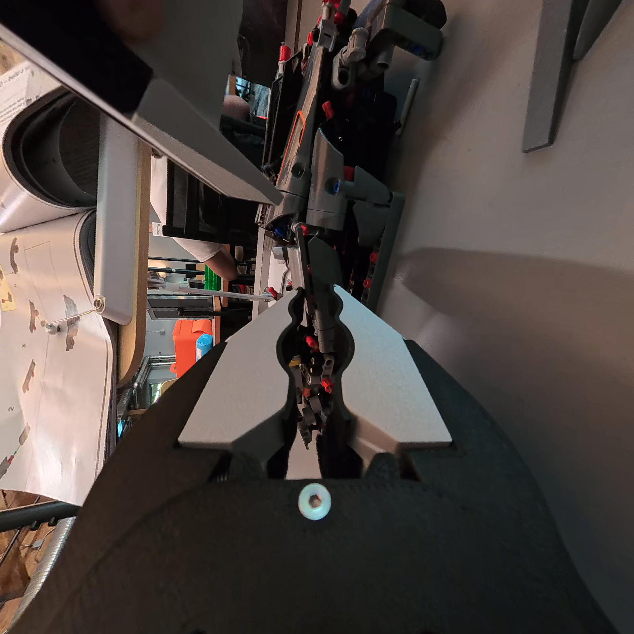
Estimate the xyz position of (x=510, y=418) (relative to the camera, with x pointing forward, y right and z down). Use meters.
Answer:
(0.094, 0.068, 0.036)

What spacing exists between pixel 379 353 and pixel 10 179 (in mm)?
282

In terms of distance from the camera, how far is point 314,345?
0.585ft

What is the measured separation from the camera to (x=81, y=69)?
6.6 centimetres

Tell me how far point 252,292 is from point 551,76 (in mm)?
3802

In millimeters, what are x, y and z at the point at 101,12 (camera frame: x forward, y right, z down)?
(66, -53, -75)

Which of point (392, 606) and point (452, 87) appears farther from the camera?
point (452, 87)

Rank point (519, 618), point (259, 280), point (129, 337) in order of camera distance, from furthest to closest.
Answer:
point (259, 280) > point (129, 337) > point (519, 618)

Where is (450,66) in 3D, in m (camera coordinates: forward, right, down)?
(0.119, 0.060, -0.112)

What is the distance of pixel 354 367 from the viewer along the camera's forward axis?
83 millimetres

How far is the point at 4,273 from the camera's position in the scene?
0.921 feet

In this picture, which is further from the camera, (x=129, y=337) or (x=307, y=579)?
(x=129, y=337)

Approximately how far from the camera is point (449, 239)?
0.118m

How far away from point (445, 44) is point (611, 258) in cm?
12.2

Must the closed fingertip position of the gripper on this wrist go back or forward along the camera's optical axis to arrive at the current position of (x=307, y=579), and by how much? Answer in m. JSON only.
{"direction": "back", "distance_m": 0.111}

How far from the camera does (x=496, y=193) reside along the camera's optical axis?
100mm

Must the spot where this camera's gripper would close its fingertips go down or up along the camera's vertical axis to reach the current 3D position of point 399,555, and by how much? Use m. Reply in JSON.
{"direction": "down", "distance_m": 0.054}

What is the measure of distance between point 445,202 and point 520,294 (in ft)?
0.177

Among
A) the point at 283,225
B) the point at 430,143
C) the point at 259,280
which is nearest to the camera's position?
the point at 430,143

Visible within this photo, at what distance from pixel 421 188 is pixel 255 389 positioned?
0.125 m

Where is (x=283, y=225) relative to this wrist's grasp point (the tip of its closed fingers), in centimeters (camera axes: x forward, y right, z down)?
(1.4, -2.1, -4.1)

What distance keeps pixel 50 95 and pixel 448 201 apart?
0.879 feet

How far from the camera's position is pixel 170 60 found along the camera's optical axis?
82 mm

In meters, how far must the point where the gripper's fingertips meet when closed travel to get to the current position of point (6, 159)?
0.222

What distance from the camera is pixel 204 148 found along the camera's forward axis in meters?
0.094

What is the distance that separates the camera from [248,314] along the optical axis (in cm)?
161.9

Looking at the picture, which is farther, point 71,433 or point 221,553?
point 71,433
